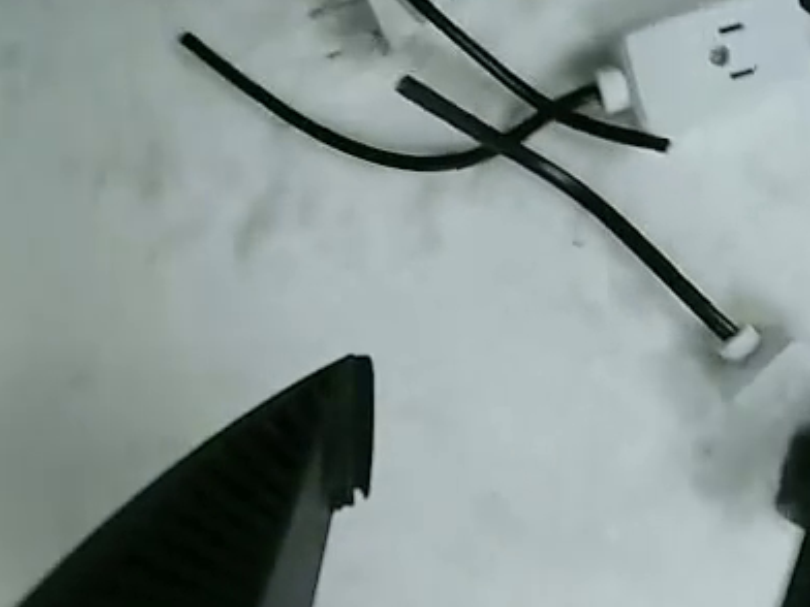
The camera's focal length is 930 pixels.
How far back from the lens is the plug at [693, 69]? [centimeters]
25 cm or so.
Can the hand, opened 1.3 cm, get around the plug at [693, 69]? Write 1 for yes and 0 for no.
0
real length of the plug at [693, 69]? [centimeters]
Probably 6 cm.
